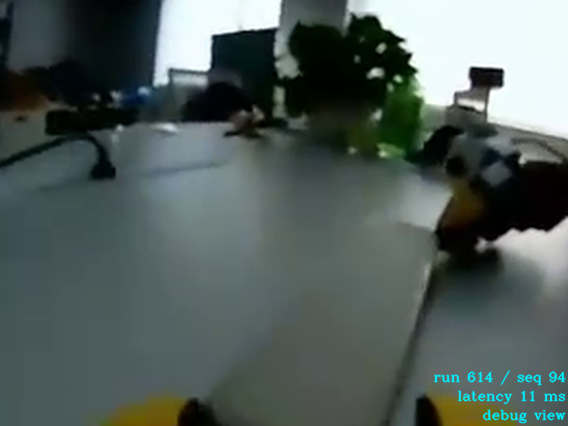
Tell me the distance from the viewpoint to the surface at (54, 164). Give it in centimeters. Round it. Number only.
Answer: 57
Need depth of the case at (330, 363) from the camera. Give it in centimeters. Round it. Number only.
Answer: 13
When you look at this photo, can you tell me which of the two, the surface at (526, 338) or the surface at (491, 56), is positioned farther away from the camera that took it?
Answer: surface at (491, 56)
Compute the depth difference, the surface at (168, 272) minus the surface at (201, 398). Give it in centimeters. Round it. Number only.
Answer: 11
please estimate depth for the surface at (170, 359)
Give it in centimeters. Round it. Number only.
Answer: 18
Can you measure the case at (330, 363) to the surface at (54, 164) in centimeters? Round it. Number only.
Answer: 60
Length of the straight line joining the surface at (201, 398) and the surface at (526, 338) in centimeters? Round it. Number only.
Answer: 19
